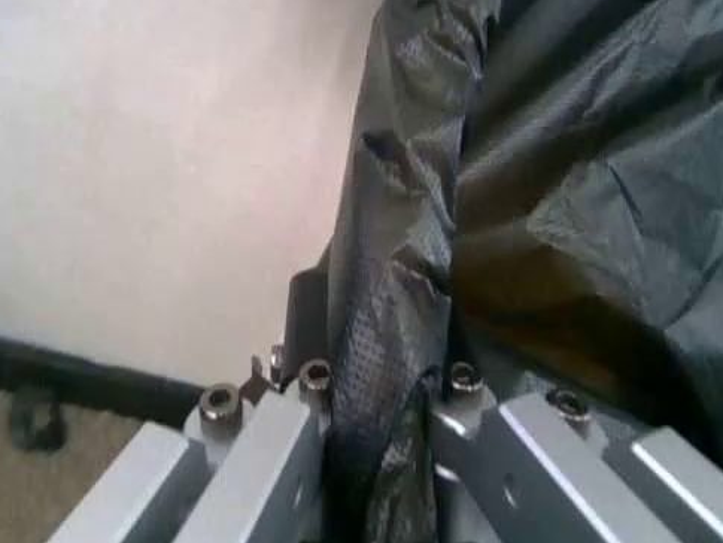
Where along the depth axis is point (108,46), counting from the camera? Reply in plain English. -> I'd say 302 mm.
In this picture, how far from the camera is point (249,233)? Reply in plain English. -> Around 403 mm.
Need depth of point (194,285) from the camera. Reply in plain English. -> About 420 mm.
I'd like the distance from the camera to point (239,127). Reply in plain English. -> 353 mm.
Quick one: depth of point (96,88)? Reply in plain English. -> Depth: 314 mm.
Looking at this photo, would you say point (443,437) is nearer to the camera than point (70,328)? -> yes
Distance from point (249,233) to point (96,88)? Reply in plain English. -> They're about 143 mm apart.
